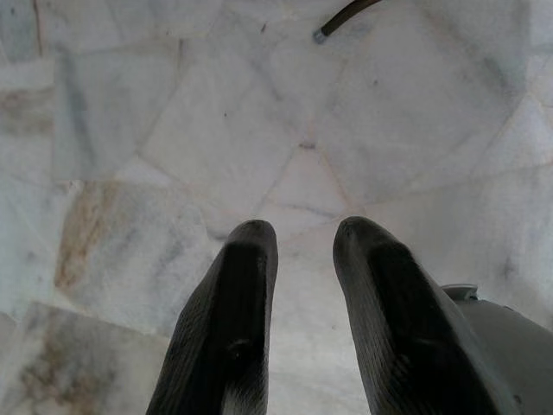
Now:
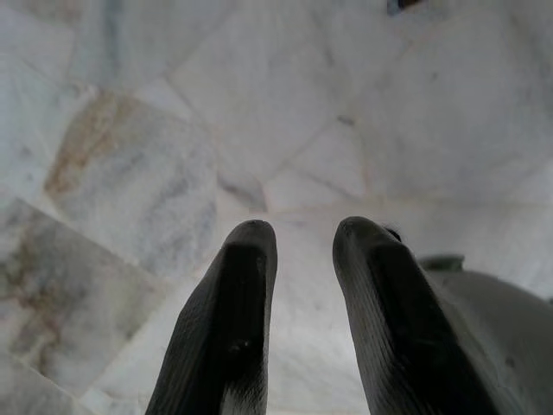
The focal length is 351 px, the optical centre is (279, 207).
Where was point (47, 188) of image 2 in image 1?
[57, 285]
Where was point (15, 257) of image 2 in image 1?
[42, 358]
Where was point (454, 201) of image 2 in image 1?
[428, 190]
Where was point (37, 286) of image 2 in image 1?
[69, 380]
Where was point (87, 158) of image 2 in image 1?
[87, 247]
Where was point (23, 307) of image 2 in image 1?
[61, 404]
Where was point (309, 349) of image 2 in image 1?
[337, 370]
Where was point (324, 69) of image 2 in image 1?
[275, 106]
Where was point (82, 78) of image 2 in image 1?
[66, 175]
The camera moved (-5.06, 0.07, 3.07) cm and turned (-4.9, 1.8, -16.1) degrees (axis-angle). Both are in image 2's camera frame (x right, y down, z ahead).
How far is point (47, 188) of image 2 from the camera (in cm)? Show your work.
Match in image 1: (57, 285)
Lens distortion: small
Without the rotation = (57, 285) rotated by (4.9, -1.8, 16.1) degrees = (34, 189)
Disparity in x = 34 - 47 = -13 px
Pixels from centre = 34 - 279 = -245 px
Depth = (focal length × move right - pixels from centre × move ahead) / disparity = (351 × (-5.06) - (-245) × 3.07) / (-13) = (-1776.06 - (-752.15)) / (-13) = -1023.91 / (-13) = 78.8 cm
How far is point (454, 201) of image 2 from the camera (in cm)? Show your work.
Match in image 1: (428, 190)
Lens distortion: small
Without the rotation = (428, 190) rotated by (4.9, -1.8, 16.1) degrees = (419, 201)
Disparity in x = 419 - 454 = -35 px
Pixels from centre = 419 - 279 = 140 px
Depth = (focal length × move right - pixels from centre × move ahead) / disparity = (351 × (-5.06) - 140 × 3.07) / (-35) = (-1776.06 - 429.8) / (-35) = -2205.86 / (-35) = 63.0 cm
